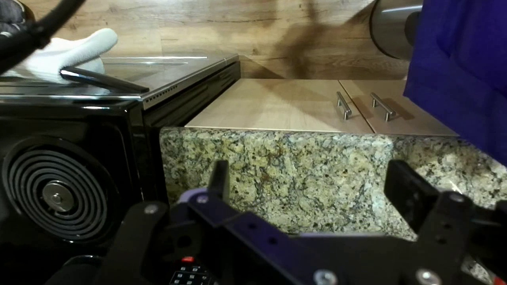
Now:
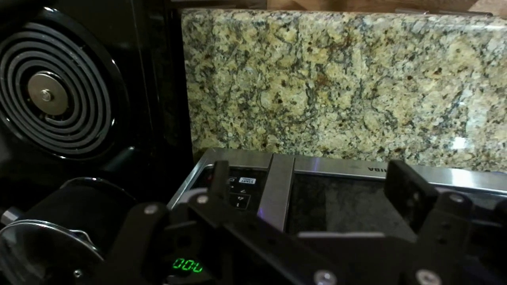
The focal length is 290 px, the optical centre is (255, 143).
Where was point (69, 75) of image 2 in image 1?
[75, 184]
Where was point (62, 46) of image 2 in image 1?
[71, 165]
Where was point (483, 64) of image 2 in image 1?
[374, 167]
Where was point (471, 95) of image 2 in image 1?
[371, 186]
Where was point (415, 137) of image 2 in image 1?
[338, 215]
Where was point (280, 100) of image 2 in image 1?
[236, 191]
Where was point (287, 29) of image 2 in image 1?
[236, 144]
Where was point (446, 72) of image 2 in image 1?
[351, 172]
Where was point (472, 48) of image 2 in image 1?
[365, 157]
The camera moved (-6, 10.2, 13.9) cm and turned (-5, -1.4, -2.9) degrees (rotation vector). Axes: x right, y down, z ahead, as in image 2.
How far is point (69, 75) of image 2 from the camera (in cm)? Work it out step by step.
In image 1: (75, 184)
Lens distortion: small
Corrected for the turn = (75, 184) rotated by (5, 1.4, 2.9) degrees = (85, 149)
Parallax in y = 149 - 75 = 74 px
Pixels from centre = 149 - 143 = 6 px
Depth = (focal length × move down - pixels from centre × move ahead) / parallax = (290 × 10.2 - 6 × 13.9) / 74 = (2958 - 83.4) / 74 = 2874.6 / 74 = 38.8 cm
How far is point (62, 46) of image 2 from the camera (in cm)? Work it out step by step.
In image 1: (71, 165)
Lens distortion: small
Corrected for the turn = (71, 165) rotated by (5, 1.4, 2.9) degrees = (81, 131)
Parallax in y = 131 - 46 = 85 px
Pixels from centre = 131 - 143 = -12 px
Depth = (focal length × move down - pixels from centre × move ahead) / parallax = (290 × 10.2 - (-12) × 13.9) / 85 = (2958 - (-166.8)) / 85 = 3124.8 / 85 = 36.8 cm
